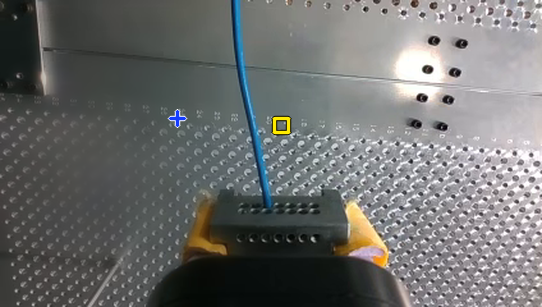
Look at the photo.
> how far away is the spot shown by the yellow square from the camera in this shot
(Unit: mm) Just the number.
440
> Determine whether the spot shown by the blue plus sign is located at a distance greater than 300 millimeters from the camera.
Yes.
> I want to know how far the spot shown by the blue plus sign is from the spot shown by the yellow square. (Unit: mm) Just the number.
119
